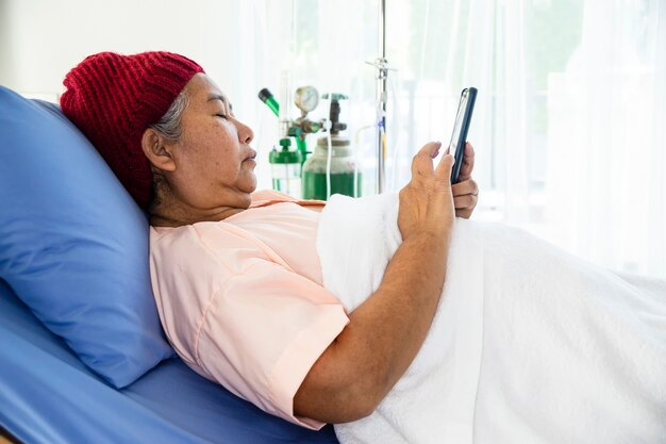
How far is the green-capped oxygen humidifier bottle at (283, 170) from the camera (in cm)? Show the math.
Opposite edges: (286, 136), (286, 194)
Real span ≈ 18.7 cm
Span in the image = 194 − 136 = 58 px
Focal length ≈ 630 px
Depth = focal length × real span ÷ span in the image = 630 × 18.7 ÷ 58 = 203.1 cm
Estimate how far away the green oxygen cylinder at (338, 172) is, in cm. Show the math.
Opposite edges: (325, 136), (325, 200)
Real span ≈ 19.9 cm
Span in the image = 200 − 136 = 64 px
Depth = focal length × real span ÷ span in the image = 630 × 19.9 ÷ 64 = 195.9 cm
